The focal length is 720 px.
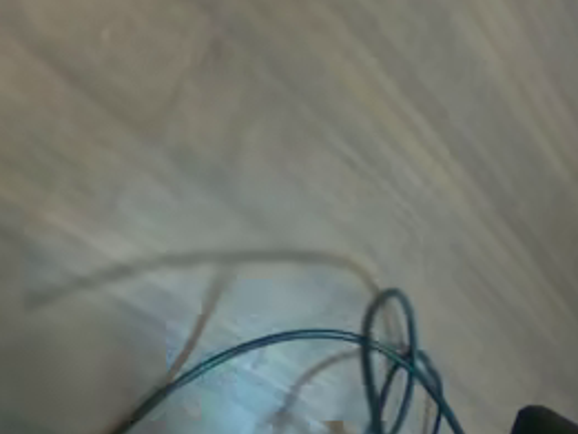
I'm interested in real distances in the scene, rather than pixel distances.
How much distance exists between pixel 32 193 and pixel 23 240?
15 millimetres

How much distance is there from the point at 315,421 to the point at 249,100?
157 millimetres

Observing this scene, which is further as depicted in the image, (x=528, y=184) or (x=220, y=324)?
(x=528, y=184)

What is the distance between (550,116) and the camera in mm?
472

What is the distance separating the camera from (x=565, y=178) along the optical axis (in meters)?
0.499

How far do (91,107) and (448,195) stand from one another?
0.738 feet

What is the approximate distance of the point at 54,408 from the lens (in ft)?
0.790

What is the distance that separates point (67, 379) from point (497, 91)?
0.291 meters

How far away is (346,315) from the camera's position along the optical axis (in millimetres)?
352

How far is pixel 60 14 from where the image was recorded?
0.220 m

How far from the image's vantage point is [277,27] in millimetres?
292

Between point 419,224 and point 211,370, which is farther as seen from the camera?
point 419,224

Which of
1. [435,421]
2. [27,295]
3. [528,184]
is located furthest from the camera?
[528,184]

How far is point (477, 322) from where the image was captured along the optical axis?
1.457 ft

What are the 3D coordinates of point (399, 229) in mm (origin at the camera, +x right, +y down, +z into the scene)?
(53, 6, 373)

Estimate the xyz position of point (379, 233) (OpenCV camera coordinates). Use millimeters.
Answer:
(42, 8, 361)

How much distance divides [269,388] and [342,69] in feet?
0.472

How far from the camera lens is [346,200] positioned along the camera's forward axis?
33.9cm

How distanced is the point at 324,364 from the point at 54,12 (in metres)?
0.206

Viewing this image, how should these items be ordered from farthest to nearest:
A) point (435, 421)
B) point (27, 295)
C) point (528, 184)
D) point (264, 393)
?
point (528, 184), point (435, 421), point (264, 393), point (27, 295)

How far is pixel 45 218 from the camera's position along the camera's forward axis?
22.7cm

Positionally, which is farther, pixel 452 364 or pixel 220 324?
pixel 452 364

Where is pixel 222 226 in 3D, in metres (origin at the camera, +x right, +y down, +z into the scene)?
(-0.027, 0.004, 0.286)
